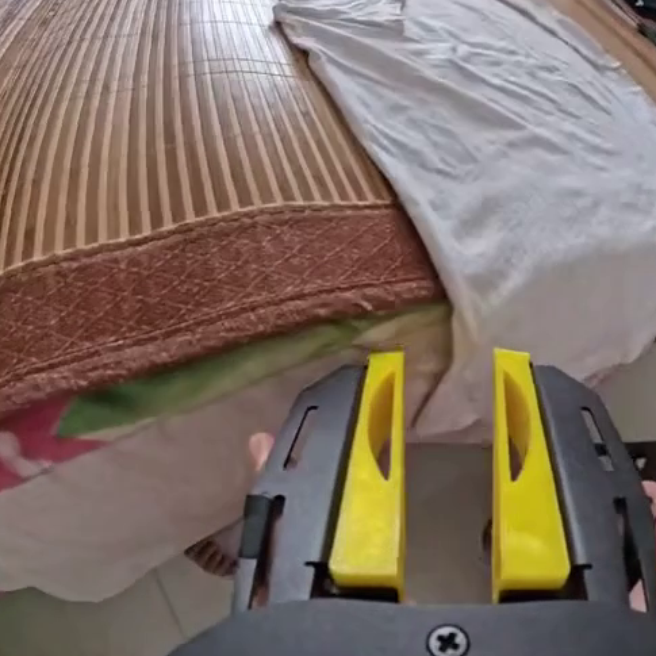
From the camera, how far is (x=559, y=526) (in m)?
0.059

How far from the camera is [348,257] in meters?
0.229

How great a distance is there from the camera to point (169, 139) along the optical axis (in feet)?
0.819

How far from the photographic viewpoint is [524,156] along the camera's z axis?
0.308m

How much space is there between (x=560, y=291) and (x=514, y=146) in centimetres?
15.4

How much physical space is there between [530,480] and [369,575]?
39 millimetres

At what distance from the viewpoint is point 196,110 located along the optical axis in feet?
0.879

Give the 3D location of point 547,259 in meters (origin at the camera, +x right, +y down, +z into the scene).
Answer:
(0.161, -0.056, 0.254)

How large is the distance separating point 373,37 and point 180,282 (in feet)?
1.130

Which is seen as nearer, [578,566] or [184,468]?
[578,566]

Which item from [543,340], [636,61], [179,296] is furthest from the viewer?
[636,61]

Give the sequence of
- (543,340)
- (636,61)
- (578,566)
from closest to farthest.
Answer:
1. (578,566)
2. (543,340)
3. (636,61)

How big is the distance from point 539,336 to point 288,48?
0.368 m

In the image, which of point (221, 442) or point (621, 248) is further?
point (621, 248)

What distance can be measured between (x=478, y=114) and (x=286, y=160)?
201 mm

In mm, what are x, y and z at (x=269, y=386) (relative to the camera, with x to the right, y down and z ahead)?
(-32, 30, 209)

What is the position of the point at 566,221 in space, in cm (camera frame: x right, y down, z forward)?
(19.7, -9.7, 27.8)

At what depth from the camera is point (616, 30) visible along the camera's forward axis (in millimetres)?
641

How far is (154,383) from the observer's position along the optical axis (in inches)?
7.45

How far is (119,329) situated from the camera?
0.189 m

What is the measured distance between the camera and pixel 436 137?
11.59 inches

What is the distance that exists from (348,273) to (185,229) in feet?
0.320
